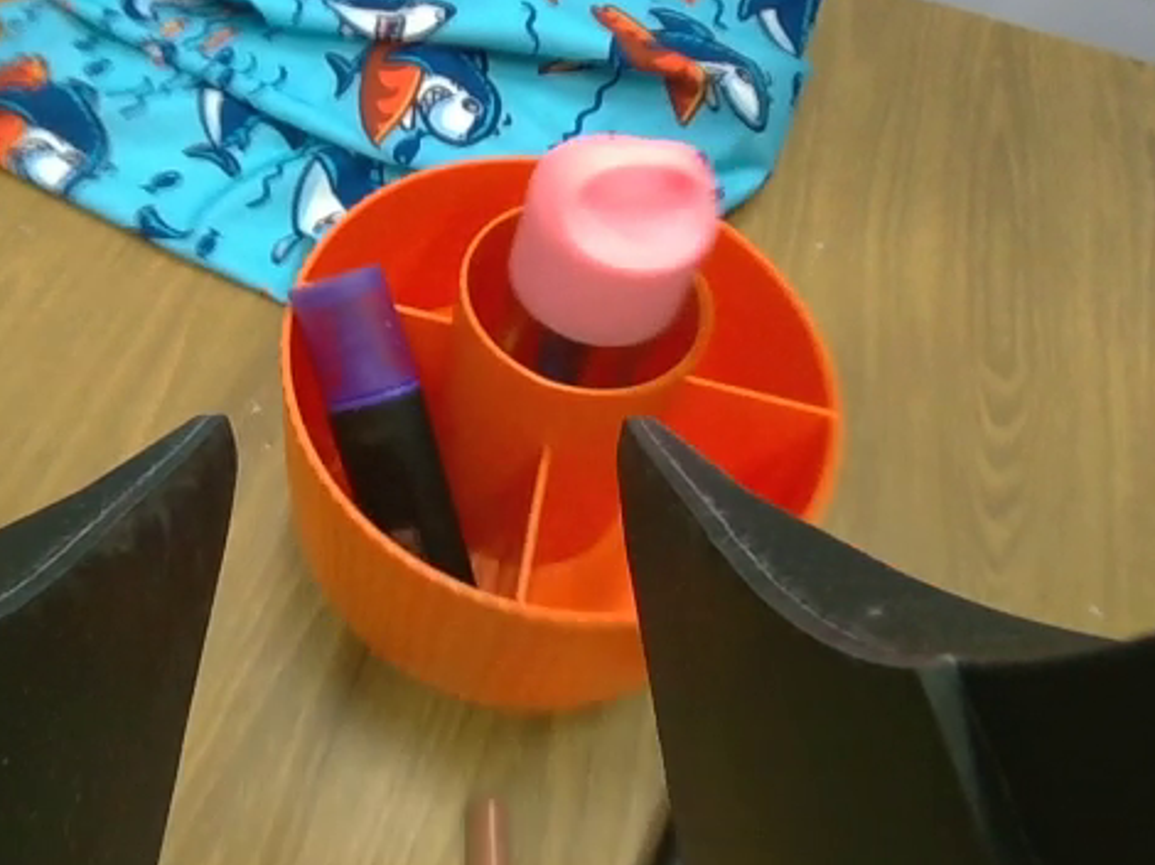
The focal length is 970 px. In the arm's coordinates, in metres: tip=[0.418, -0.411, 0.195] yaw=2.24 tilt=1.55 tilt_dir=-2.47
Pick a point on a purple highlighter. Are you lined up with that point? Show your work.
Purple highlighter: pixel (347, 318)
Spot straight below the gripper: (413, 747)
Error right in the image ≈ -0.021 m
Error up in the image ≈ 0.074 m
Image right, in the arm's axes = (cos(yaw), sin(yaw)) = (cos(2.24), sin(2.24)) = (-0.620, 0.784)
Image up, in the arm's axes = (-sin(yaw), cos(yaw)) = (-0.784, -0.620)
Move = error right × image right + error up × image up = -0.021 × (-0.620, 0.784) + 0.074 × (-0.784, -0.620) = (-0.045, -0.062) m
New position = tip + move = (0.418, -0.411) + (-0.045, -0.062) = (0.373, -0.473) m
Distance to move = √((-0.045)² + (-0.062)²) = 0.077 m
Lined up (within 0.02 m)? 0.077 ≥ 0.02, so no
